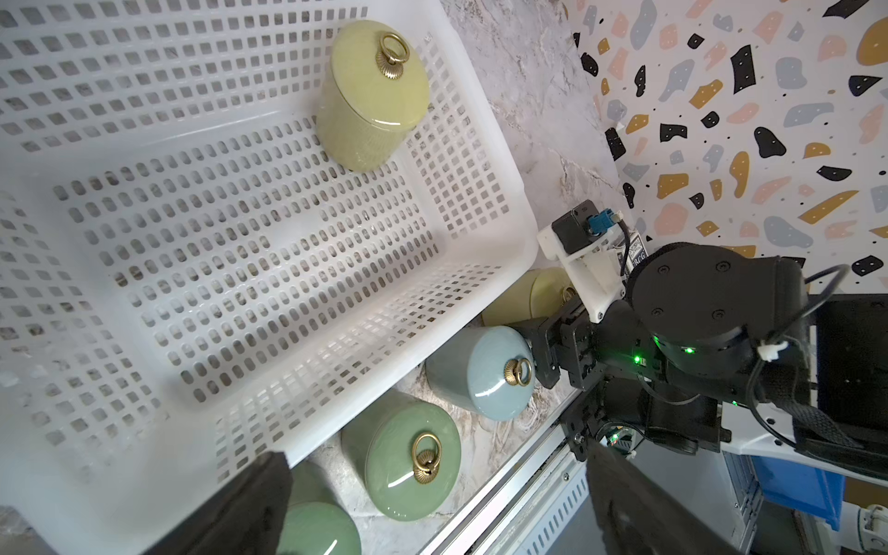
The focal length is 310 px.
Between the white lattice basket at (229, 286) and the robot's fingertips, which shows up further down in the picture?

The robot's fingertips

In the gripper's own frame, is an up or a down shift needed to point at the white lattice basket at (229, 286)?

Down

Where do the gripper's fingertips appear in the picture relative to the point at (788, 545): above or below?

Above

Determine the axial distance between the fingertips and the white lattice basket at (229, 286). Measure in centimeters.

16.7cm

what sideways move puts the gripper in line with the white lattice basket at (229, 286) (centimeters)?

Left by 17.3cm

